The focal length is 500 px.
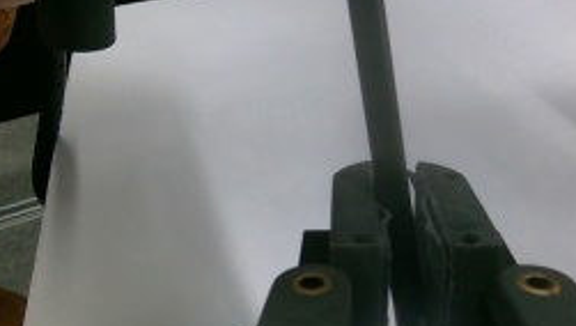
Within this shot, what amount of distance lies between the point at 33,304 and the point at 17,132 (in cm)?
164.5

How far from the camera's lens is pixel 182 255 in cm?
22.7

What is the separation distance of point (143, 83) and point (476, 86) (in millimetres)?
224

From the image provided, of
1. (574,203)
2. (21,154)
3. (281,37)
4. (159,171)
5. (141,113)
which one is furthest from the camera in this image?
(21,154)

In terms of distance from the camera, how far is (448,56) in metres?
0.328

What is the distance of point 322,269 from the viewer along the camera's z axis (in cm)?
7.0

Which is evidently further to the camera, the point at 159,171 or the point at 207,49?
the point at 207,49

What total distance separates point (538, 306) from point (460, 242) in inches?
0.55

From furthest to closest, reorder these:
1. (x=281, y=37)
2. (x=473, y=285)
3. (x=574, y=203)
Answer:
(x=281, y=37)
(x=574, y=203)
(x=473, y=285)

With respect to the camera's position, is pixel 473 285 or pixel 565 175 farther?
pixel 565 175

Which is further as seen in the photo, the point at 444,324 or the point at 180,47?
the point at 180,47

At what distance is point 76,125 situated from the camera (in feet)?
1.078

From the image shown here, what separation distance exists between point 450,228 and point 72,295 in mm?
191

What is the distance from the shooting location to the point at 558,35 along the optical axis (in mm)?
328

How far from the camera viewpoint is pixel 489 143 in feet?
0.825

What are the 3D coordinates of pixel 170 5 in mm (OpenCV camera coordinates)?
(-105, -144, 475)

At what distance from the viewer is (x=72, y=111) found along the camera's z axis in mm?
344

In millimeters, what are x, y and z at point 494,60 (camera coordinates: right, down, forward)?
(136, -67, 314)

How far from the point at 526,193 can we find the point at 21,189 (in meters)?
1.459

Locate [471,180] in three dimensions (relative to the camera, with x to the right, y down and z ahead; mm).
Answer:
(89, 8, 233)

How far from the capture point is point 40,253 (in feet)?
0.791

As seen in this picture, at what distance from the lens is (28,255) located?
1.227m

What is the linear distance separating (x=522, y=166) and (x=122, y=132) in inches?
9.02
